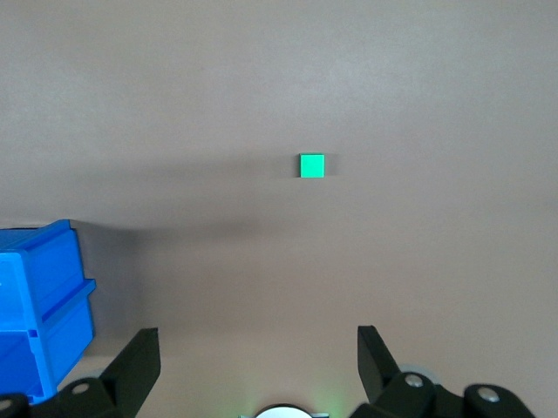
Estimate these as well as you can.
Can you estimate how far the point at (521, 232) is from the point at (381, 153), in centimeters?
Roughly 28.1 centimetres.
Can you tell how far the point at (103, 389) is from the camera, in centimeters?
Looks like 10.4 centimetres.
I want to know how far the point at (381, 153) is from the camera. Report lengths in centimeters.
Approximately 54.0 centimetres.
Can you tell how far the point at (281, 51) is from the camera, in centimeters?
50.2 centimetres from the camera.
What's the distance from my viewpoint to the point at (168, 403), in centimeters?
Its depth is about 68.8 centimetres.
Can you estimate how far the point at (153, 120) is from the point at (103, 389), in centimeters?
That's roughly 49.7 centimetres.
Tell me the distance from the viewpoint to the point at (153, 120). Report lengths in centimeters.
Looks like 53.4 centimetres.
